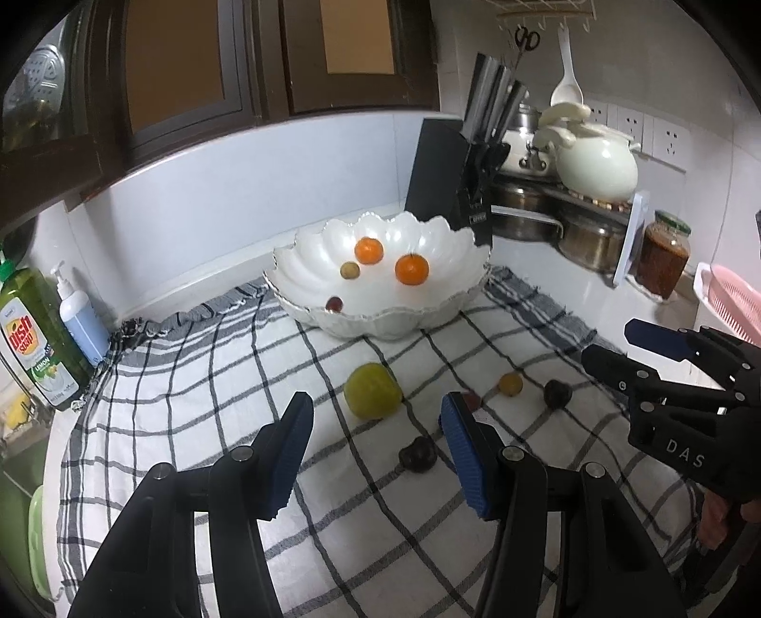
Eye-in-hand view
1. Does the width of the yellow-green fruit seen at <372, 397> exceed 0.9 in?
Yes.
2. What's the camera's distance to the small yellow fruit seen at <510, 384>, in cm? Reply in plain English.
Along the camera's viewing axis, the small yellow fruit seen at <510, 384> is 24.5 cm out.
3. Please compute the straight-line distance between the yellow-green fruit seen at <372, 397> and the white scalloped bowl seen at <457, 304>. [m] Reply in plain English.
The Euclidean distance from the yellow-green fruit seen at <372, 397> to the white scalloped bowl seen at <457, 304> measures 0.127 m.
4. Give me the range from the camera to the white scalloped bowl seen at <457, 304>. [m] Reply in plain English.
Seen from the camera, the white scalloped bowl seen at <457, 304> lies at a depth of 0.282 m.
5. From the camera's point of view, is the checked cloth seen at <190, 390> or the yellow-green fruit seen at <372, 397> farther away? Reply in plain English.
As for the yellow-green fruit seen at <372, 397> and the checked cloth seen at <190, 390>, the farther away is the checked cloth.
